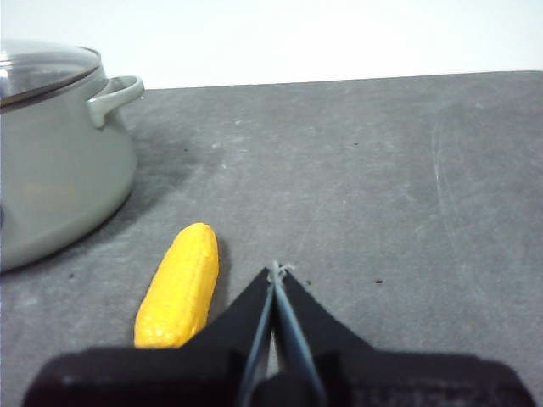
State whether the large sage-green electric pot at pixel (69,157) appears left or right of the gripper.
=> left
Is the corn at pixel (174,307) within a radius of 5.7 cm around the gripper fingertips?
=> no
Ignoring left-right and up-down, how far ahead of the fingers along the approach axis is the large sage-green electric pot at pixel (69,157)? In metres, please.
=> 0.182
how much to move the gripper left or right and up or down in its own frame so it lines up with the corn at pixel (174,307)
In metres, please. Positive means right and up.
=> (-0.063, -0.073)
